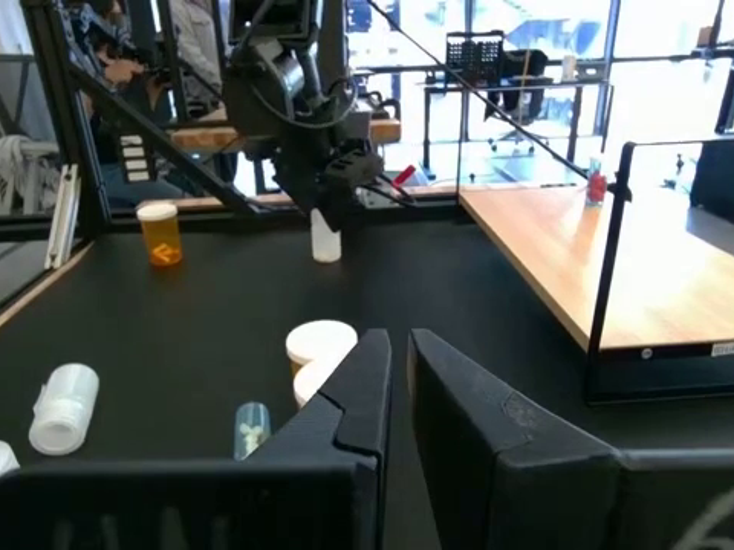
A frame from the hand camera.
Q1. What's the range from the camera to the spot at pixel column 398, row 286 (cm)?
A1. Depth: 55.2 centimetres.

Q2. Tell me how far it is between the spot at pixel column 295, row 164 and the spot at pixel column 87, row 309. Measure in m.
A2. Just about 0.271 metres.

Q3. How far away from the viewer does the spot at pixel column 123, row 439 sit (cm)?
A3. Maybe 34.3 centimetres.

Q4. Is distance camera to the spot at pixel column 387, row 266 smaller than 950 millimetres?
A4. yes

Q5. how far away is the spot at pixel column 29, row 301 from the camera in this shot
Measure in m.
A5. It's 0.545 metres away.

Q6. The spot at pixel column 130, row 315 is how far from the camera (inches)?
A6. The spot at pixel column 130, row 315 sits about 20.1 inches away.

